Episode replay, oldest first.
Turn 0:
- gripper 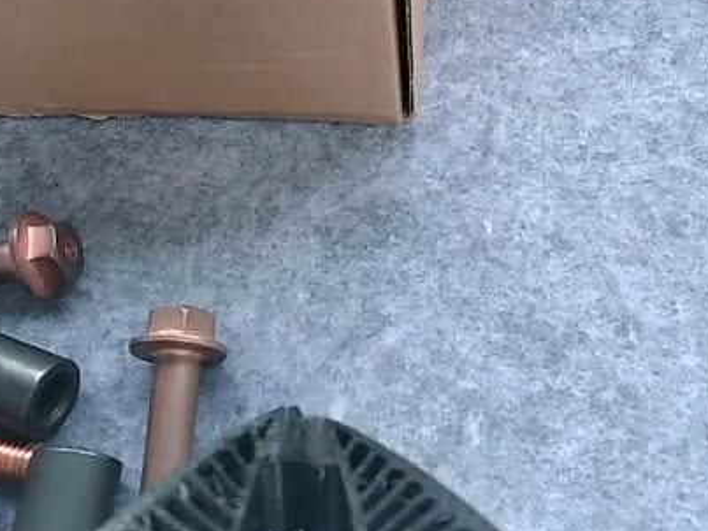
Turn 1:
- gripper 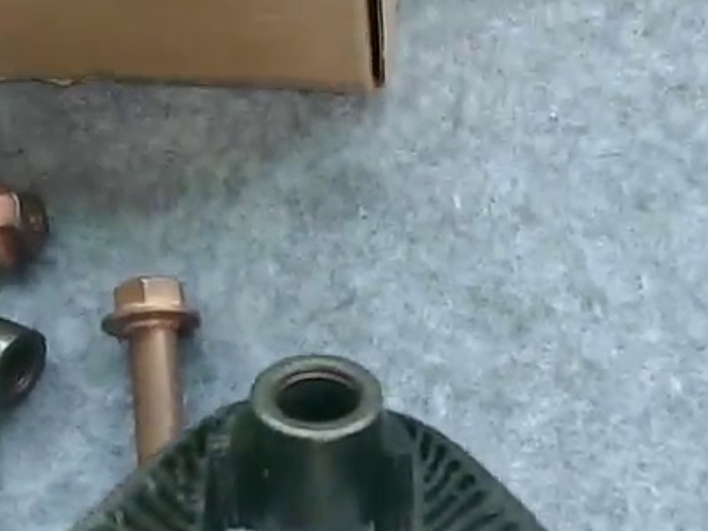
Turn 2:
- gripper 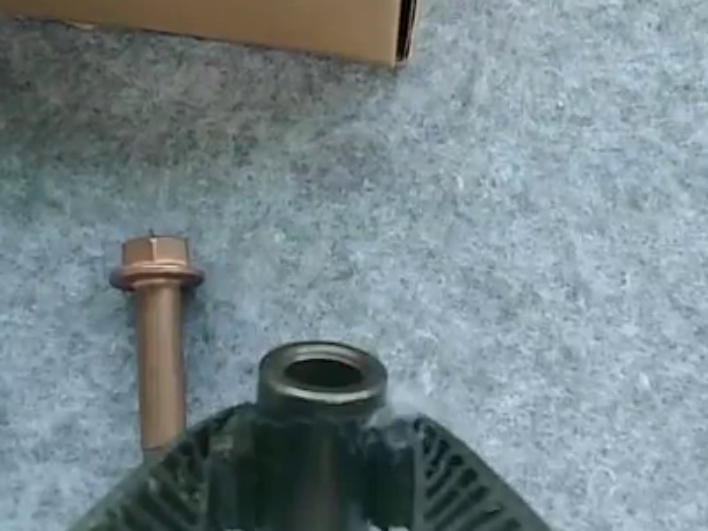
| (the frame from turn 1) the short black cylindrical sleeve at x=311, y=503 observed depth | 11.2cm |
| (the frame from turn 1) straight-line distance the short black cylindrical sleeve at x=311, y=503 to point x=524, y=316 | 7.8cm |
